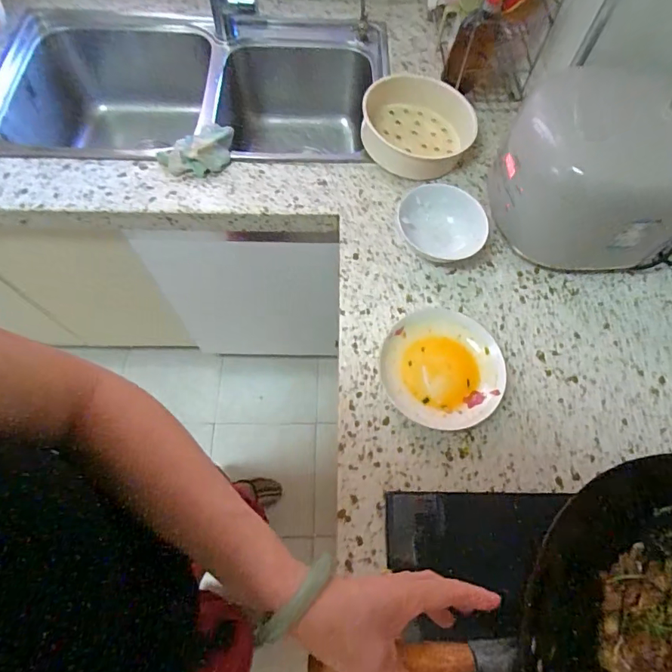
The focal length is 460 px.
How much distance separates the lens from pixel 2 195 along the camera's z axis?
0.730 m

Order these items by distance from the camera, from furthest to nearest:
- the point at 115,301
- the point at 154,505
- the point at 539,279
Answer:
the point at 115,301
the point at 539,279
the point at 154,505

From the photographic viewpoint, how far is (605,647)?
1.483 feet

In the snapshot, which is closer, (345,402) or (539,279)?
(345,402)

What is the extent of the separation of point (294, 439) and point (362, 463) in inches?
32.58

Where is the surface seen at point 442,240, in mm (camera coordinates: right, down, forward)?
(164, -148, 695)

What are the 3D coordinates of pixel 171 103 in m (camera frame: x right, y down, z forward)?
(-0.386, -0.548, 1.052)

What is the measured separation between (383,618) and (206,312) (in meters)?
0.930

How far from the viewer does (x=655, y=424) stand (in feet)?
2.025

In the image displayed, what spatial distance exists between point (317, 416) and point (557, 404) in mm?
856

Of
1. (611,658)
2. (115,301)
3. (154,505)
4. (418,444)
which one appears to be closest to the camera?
(154,505)

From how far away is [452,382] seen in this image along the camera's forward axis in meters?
0.635

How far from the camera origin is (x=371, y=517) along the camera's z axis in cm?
57.1

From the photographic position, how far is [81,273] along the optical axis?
0.983 metres

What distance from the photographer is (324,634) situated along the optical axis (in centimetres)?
32.0

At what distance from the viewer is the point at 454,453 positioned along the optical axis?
602mm

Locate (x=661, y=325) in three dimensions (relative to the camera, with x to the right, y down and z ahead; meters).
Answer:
(0.483, -0.017, 0.673)

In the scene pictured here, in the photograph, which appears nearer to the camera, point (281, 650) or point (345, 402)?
point (345, 402)

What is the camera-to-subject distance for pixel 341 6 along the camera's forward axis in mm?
945

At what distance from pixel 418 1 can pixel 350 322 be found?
30.53 inches

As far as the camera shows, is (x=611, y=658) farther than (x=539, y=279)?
No

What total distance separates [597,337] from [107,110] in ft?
3.673

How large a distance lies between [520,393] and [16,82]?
1045 millimetres
